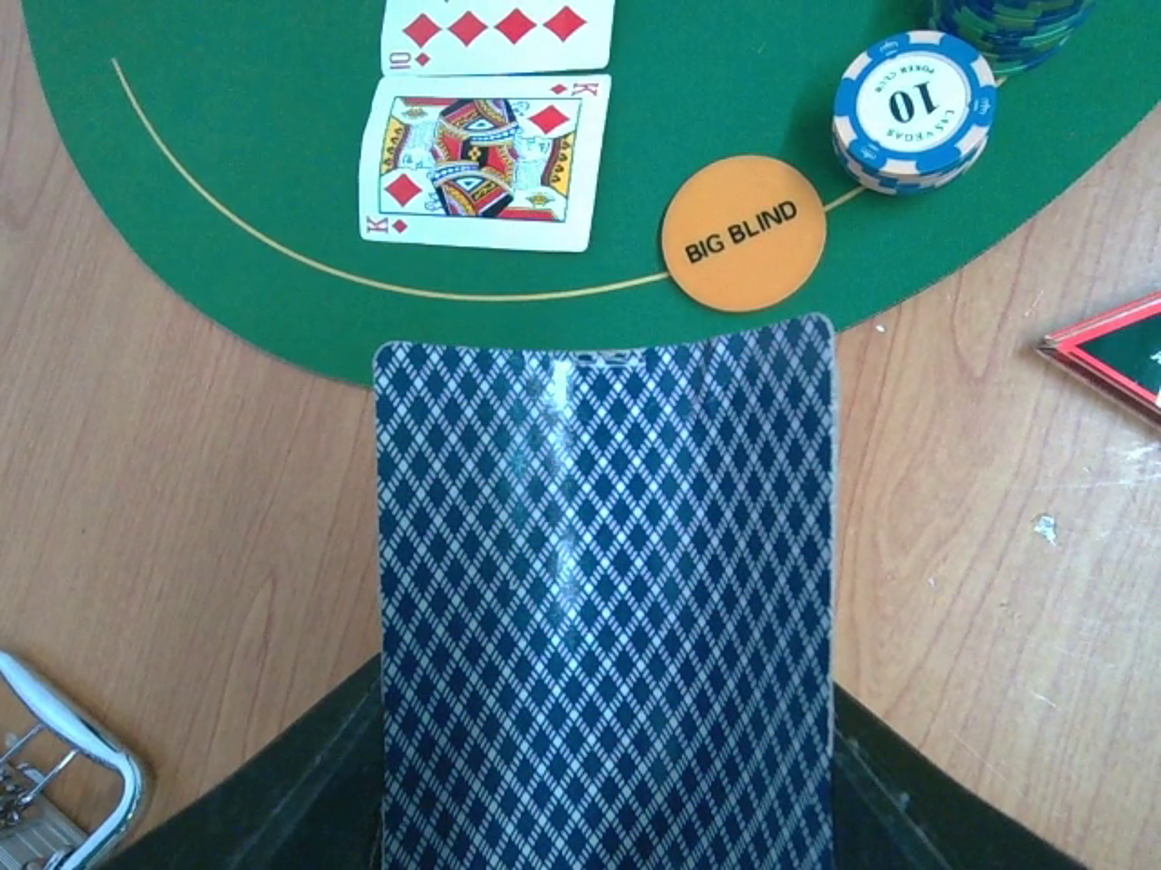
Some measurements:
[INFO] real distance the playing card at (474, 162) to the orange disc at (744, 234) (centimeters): 9.5
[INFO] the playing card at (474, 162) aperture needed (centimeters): 5.9
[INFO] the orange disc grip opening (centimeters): 4.8
